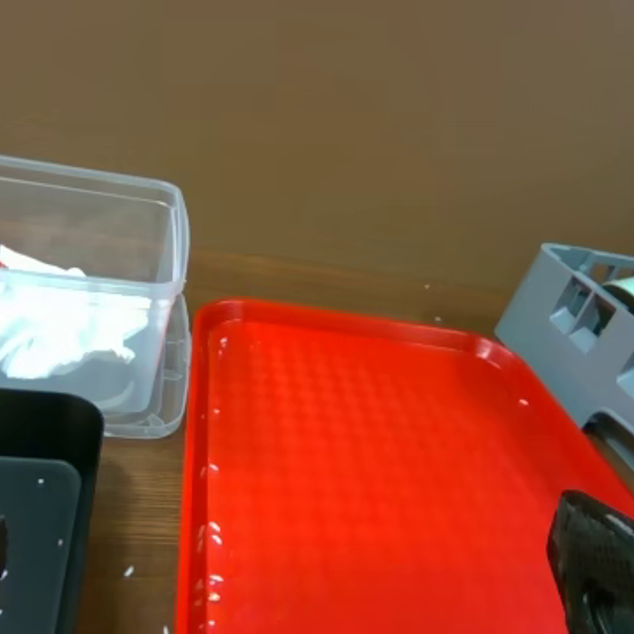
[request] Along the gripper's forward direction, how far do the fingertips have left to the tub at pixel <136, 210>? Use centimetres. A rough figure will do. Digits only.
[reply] 37
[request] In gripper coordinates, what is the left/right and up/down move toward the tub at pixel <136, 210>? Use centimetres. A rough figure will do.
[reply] left: 11, down: 5
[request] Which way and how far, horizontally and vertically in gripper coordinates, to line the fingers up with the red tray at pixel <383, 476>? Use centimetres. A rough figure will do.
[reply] right: 7, down: 18
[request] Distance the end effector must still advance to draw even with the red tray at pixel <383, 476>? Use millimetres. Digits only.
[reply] 213
